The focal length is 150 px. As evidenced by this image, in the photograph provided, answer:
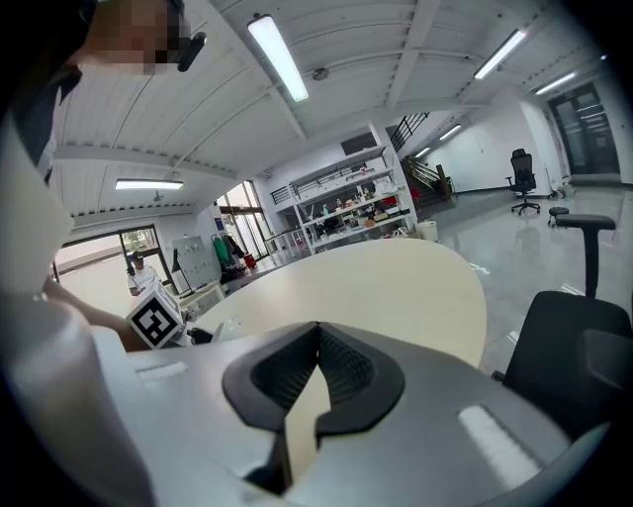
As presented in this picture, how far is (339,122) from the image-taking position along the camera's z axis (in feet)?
8.07

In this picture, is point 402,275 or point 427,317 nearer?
point 427,317

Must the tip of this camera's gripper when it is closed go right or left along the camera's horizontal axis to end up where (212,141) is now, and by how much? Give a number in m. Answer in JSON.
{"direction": "left", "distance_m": 1.749}

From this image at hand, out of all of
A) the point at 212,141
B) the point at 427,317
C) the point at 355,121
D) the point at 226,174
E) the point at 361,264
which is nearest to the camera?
the point at 427,317

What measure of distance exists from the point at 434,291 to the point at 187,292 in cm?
215.3

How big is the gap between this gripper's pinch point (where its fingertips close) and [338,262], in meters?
0.63

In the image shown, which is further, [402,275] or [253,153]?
[253,153]

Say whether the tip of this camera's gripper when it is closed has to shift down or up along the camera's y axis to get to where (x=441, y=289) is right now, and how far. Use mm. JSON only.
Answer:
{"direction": "down", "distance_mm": 37}

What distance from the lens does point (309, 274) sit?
723 mm

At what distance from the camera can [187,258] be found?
9.244ft

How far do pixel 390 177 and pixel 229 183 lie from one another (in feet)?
12.01

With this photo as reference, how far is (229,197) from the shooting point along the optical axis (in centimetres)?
477.8

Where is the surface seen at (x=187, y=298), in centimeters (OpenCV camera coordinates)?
(-132.8, 48.4, 114.9)

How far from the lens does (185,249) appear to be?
2823 mm

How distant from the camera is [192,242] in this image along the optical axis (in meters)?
3.05

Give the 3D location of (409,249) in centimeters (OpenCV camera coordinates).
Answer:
(34.8, -0.3, 53.5)

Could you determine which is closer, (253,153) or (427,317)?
(427,317)

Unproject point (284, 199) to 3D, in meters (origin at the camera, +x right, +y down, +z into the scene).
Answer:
(-1.498, -2.055, 5.814)

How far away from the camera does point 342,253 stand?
840 mm

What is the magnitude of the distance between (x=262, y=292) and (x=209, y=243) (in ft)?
14.99

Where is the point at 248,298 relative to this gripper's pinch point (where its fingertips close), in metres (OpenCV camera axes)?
(-0.341, 0.181, 0.552)

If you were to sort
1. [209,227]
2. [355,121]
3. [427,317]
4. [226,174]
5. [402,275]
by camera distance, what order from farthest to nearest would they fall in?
1. [209,227]
2. [226,174]
3. [355,121]
4. [402,275]
5. [427,317]

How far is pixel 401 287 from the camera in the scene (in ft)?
1.18

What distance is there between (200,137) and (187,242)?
98.41 inches

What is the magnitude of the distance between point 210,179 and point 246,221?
264.5 centimetres

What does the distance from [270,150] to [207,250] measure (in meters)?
3.35

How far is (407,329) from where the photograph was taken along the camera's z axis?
238 millimetres
